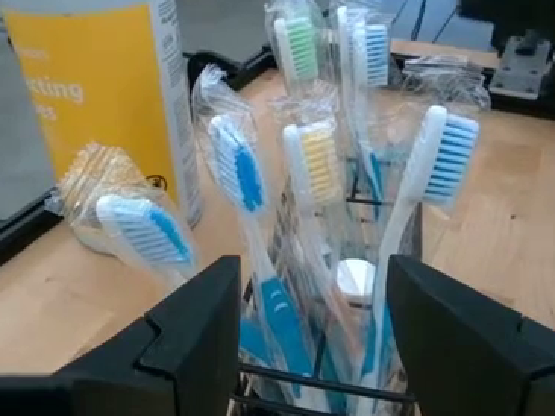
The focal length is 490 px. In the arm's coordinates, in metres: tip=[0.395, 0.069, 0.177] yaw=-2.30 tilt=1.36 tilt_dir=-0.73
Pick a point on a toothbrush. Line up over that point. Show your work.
Toothbrush: pixel (435, 170)
Going straight down, the gripper lands: below the picture
Gap right in the picture: about 0.041 m
Gap up in the picture: about 0.045 m
Picture right, in the arm's axes = (cos(yaw), sin(yaw)) = (cos(-2.30), sin(-2.30)) = (-0.666, -0.746)
Picture up, in the arm's axes = (-sin(yaw), cos(yaw)) = (0.746, -0.666)
Move = gap right * picture right + gap up * picture up = 0.041 * (-0.666, -0.746) + 0.045 * (0.746, -0.666) = (0.006, -0.061) m
New position = tip + move = (0.395, 0.069) + (0.006, -0.061) = (0.401, 0.008) m
Distance to move = sqrt(0.006^2 + (-0.061)^2) = 0.061 m
Lined up to begin with (within 0.02 m)? 0.061 >= 0.02, so no
